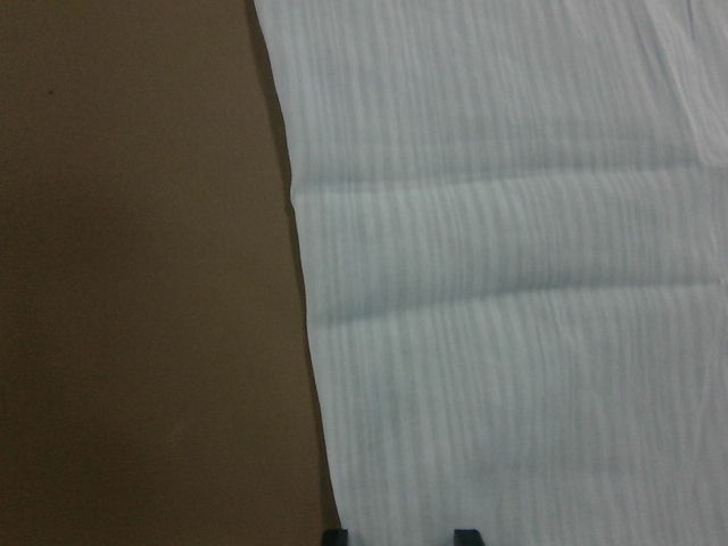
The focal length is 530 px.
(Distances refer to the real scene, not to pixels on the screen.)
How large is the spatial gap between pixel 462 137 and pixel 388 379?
0.286 ft

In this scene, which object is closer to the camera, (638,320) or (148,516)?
(148,516)

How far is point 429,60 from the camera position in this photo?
0.189 meters

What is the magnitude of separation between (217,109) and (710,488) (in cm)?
20.7

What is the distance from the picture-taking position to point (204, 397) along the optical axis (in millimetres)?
162

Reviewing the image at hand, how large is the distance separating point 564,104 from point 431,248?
7.5 centimetres

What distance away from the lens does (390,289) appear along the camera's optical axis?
0.567 feet

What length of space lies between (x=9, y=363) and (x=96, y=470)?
0.041 m

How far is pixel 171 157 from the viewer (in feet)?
0.570

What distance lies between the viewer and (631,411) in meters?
0.175

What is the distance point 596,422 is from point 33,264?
0.610 feet

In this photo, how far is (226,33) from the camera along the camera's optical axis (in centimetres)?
18.3

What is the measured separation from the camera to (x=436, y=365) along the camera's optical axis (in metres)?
0.170

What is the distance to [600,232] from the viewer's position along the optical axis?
18.3cm

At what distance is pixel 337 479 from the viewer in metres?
0.162

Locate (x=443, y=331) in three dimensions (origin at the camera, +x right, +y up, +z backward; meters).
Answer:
(0.026, -0.018, -0.172)

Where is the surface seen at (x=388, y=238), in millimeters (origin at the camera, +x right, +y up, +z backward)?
(8, 13, -175)

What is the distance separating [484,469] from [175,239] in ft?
0.399

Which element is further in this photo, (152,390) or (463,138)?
(463,138)

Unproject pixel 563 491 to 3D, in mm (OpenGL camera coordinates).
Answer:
(63, -69, -168)

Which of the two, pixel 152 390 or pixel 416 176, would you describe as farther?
pixel 416 176
